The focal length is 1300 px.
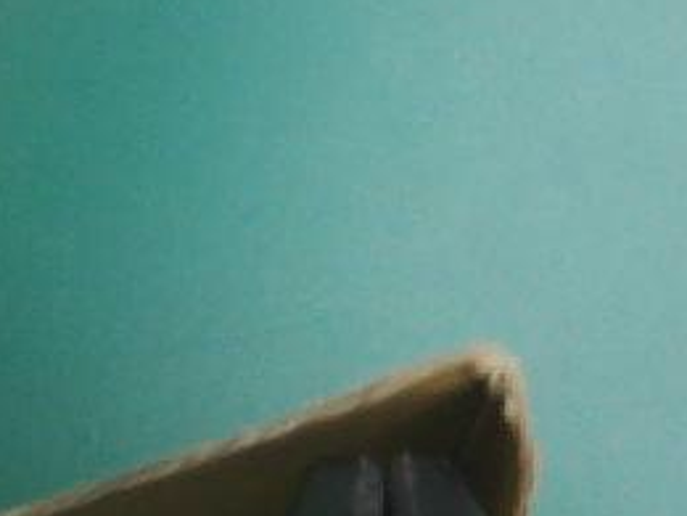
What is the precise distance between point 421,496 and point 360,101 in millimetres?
220

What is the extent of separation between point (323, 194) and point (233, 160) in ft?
0.078

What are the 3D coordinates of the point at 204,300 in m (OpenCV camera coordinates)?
(-0.033, 0.010, 0.313)

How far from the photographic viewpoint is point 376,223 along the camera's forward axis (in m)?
0.315

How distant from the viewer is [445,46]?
0.323m

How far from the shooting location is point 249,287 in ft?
1.027

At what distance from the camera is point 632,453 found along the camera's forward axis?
0.985ft

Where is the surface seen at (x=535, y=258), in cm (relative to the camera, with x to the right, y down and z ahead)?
(4.6, 0.0, 31.1)

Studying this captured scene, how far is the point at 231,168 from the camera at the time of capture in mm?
320

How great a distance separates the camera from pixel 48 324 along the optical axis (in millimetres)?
313

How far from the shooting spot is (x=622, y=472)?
11.79 inches

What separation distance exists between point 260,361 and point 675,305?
0.098m

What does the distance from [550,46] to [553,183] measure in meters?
0.035

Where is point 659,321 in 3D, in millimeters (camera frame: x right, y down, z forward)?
(74, 15, 306)

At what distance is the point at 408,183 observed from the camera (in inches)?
12.46

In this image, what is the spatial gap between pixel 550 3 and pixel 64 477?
0.164 m

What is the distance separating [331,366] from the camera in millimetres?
308

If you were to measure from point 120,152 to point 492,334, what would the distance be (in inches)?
3.99
